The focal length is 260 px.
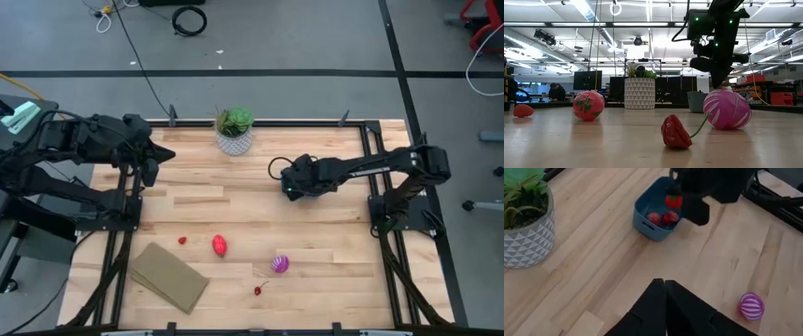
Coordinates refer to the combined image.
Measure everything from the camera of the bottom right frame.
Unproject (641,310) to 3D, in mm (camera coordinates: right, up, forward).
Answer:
(-4, -17, 76)

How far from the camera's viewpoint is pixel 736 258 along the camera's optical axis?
2.105 feet

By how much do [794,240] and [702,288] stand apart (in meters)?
0.368

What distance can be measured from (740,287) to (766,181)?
442mm

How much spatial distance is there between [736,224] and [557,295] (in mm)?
492

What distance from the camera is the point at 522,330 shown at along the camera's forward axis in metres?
0.415

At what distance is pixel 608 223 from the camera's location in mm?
577

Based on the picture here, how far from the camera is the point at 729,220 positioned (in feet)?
2.315

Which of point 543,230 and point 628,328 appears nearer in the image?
point 628,328

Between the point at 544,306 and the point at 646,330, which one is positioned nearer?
the point at 646,330

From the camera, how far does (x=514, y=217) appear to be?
1.223 feet

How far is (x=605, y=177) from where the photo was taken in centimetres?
64.6

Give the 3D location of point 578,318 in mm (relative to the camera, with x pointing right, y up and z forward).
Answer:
(-134, -118, 454)

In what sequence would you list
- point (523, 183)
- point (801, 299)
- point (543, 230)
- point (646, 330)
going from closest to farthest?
point (646, 330) → point (523, 183) → point (543, 230) → point (801, 299)

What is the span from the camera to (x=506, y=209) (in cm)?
35.8

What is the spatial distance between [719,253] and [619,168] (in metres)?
0.341

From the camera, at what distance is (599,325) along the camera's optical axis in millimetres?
459
